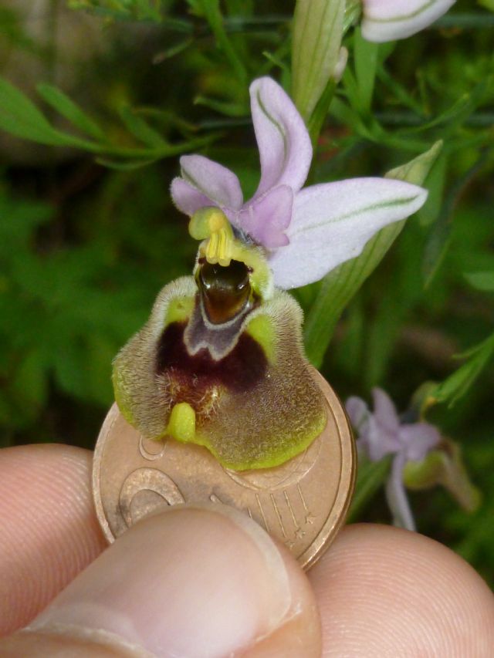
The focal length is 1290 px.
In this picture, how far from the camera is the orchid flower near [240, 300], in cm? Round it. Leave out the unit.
9
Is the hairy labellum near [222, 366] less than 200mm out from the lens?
Yep.
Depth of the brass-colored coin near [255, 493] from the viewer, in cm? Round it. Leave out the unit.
9
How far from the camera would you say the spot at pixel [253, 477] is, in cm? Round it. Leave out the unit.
9
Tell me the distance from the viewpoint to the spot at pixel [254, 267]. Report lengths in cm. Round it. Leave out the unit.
9
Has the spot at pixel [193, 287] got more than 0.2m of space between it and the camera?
Nope.
